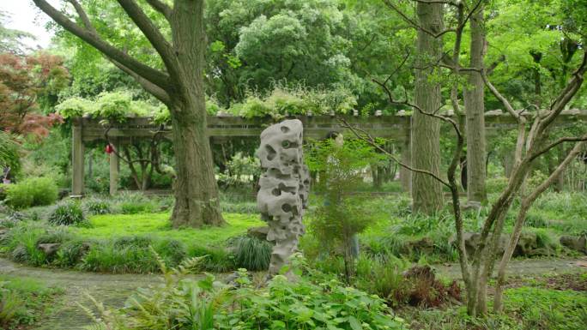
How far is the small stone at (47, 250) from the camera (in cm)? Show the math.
Edges: (37, 247), (59, 247)
Physical span ≈ 34.0 cm
Apparent span = 59 − 37 = 22 px
Focal length ≈ 480 px
Distance from the camera = focal length × physical span ÷ apparent span = 480 × 34.0 ÷ 22 = 741.8 cm
